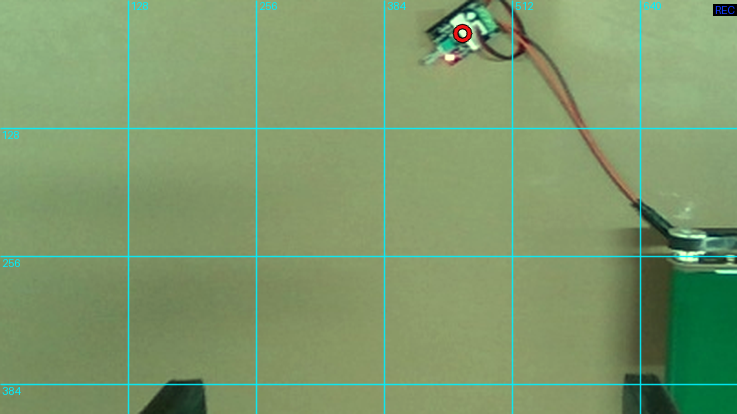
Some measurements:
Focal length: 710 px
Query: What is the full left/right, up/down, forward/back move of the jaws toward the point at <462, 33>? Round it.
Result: Right 1cm, up 10cm and forward 41cm
